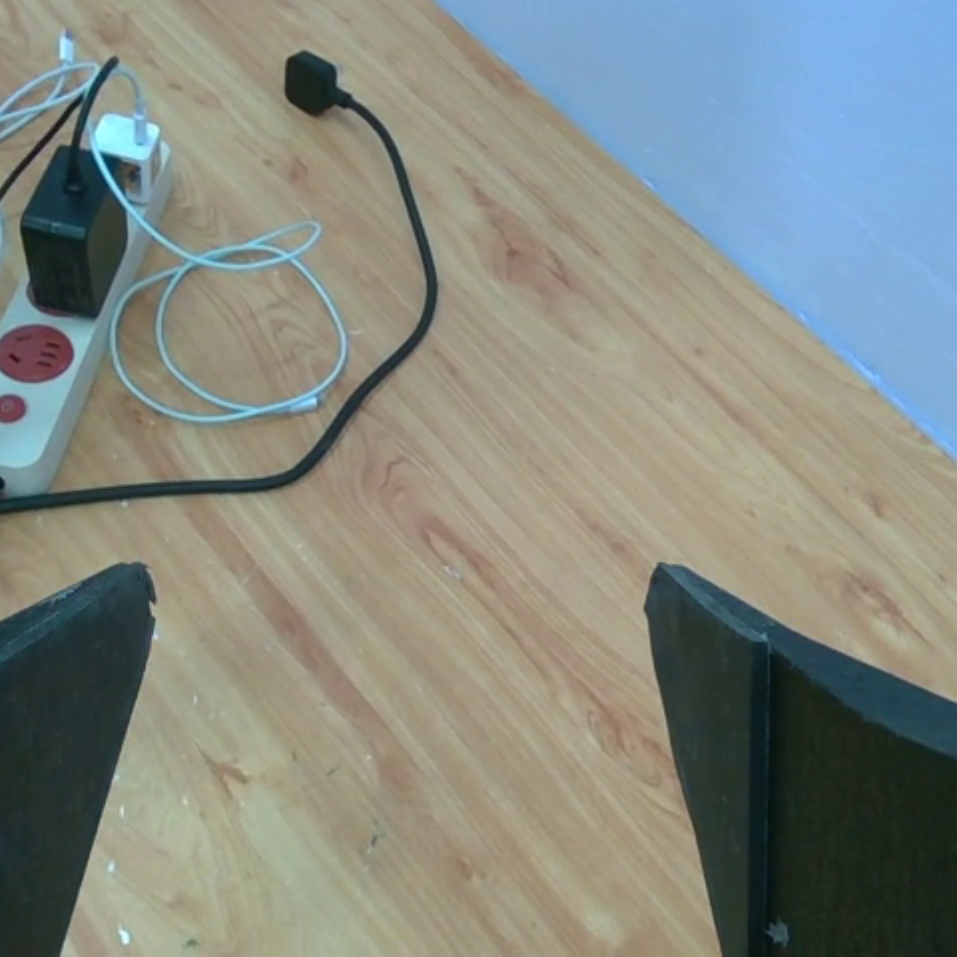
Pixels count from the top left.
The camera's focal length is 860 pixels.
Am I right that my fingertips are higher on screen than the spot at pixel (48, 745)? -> Yep.
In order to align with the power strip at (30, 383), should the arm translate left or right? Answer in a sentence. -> To grasp the power strip at (30, 383), the jaws have to slide left.
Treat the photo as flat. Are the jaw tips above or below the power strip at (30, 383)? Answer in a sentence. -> The jaw tips appear below the power strip at (30, 383) in the photo.
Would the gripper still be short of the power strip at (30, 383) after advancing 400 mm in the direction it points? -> nope
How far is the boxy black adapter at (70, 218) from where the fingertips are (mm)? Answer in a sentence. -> The boxy black adapter at (70, 218) lies roughly 323 mm from the fingertips.
